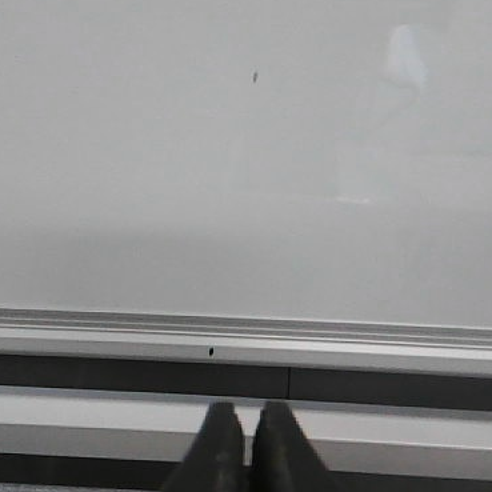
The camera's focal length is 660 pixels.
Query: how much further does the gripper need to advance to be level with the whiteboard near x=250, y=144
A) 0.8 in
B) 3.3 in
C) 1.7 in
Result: B
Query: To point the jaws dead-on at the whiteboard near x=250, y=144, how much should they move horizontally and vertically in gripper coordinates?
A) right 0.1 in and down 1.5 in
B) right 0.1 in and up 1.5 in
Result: B
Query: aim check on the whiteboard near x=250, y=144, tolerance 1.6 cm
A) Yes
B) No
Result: B
